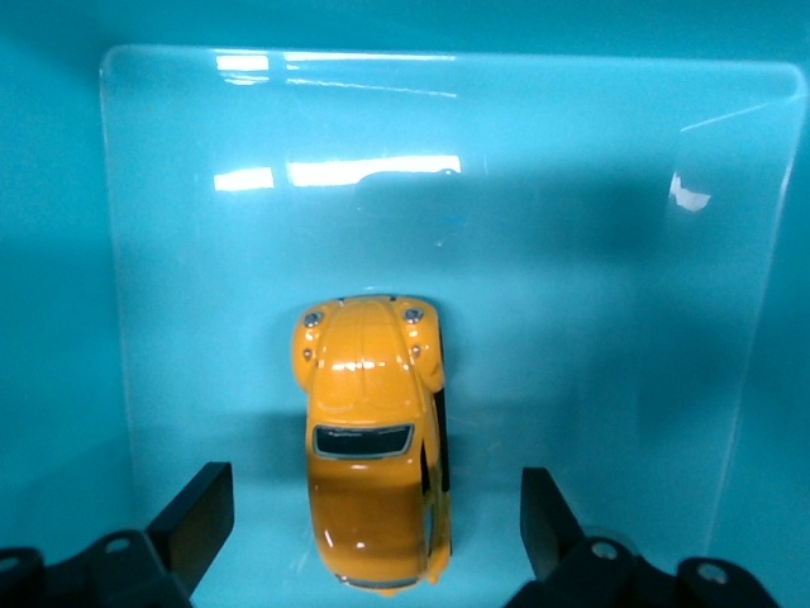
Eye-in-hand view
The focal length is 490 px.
**distance camera the turquoise bin at column 595, row 227
Give it in inches.**
Looks like 6.2 in.

**How far should you strafe to line up with the turquoise bin at column 595, row 227? Give it in inches.**
Should be 2.8 in right.

**What lateral and vertical jog brings the TCP onto the line toward the yellow beetle car at column 372, row 443? Give it in inches.**
You'd go 0.0 in left and 0.9 in up.

